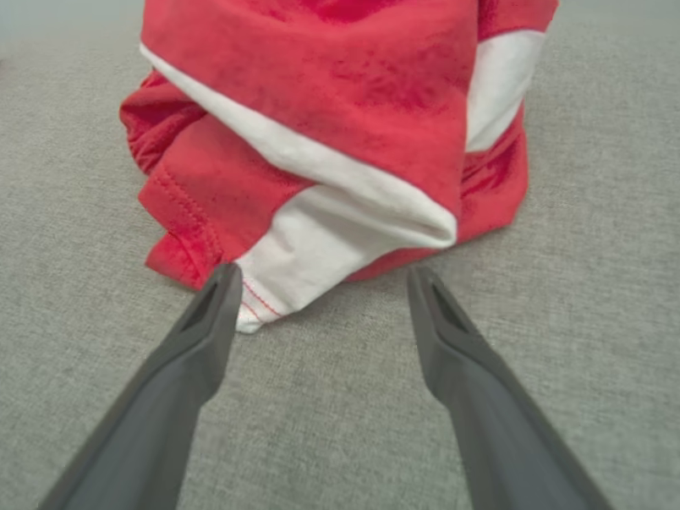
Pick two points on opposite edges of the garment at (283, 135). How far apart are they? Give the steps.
Actual span: about 16.2 cm
Edges: (128, 135), (524, 135)
Span in the image = 524 - 128 = 396 px
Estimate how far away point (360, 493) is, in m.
0.107
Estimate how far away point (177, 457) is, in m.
0.071
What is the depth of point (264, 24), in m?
0.110
